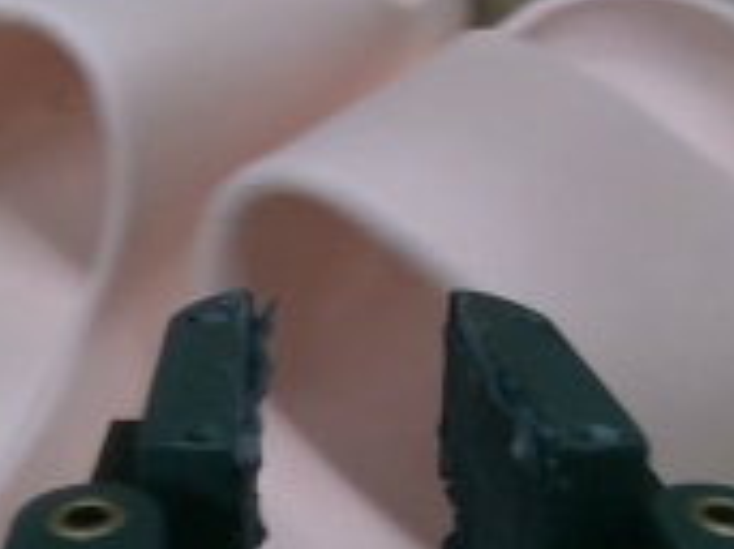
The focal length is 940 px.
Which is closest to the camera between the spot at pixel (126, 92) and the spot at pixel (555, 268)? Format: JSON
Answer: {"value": "spot at pixel (555, 268)"}
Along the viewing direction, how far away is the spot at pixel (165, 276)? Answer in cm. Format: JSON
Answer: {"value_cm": 20.9}
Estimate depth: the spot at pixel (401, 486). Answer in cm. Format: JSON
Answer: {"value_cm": 19.8}
